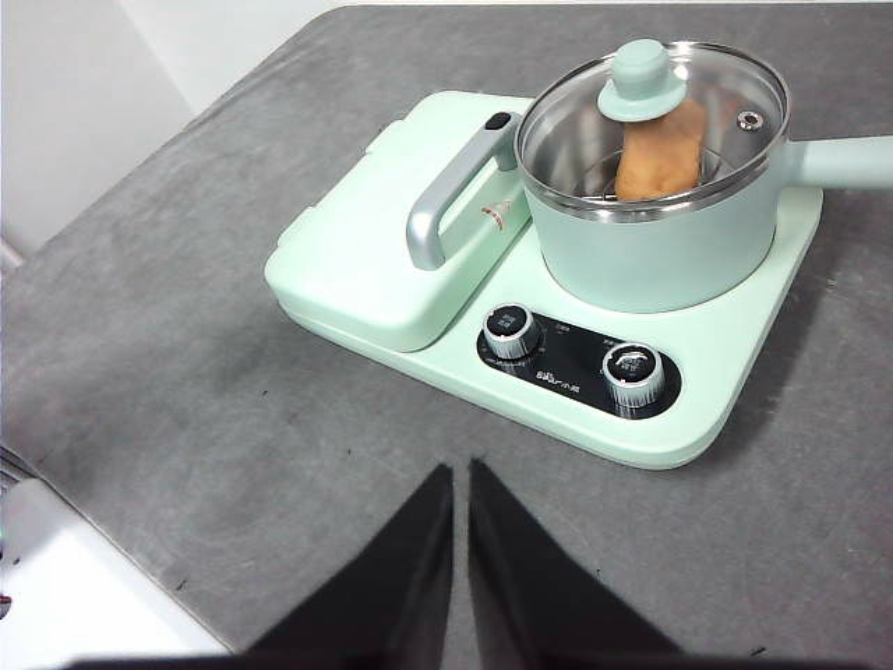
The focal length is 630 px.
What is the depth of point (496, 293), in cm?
45.1
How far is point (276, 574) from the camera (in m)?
0.420
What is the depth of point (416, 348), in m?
0.435
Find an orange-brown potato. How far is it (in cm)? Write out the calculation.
Pixel: (662, 147)
Opposite edges: (624, 145), (699, 154)
Size in pixels = sqrt((699 - 624)**2 + (154 - 145)**2) = 76 px
Physical size ~ 4.4 cm
Distance = focal length * physical size / size in pixels = 630 * 4.4 / 76 = 36.5 cm
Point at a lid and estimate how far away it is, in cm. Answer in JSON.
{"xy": [568, 143], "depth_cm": 41.4}
